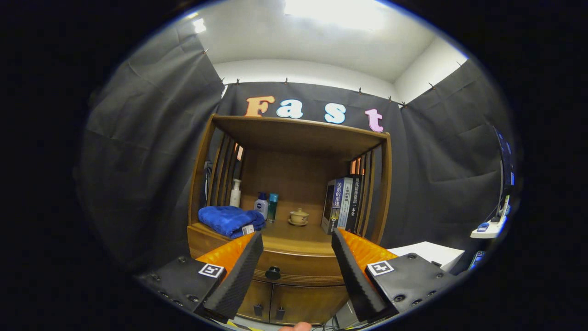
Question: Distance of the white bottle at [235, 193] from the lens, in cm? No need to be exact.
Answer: 60 centimeters

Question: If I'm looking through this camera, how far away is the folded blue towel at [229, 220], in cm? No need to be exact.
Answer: 35 centimeters

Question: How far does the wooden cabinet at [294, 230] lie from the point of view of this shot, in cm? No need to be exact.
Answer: 53 centimeters

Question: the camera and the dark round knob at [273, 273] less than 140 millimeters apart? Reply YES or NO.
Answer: NO

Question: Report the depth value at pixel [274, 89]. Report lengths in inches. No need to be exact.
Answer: 49 inches

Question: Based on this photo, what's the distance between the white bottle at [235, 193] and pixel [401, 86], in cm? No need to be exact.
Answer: 273 centimeters

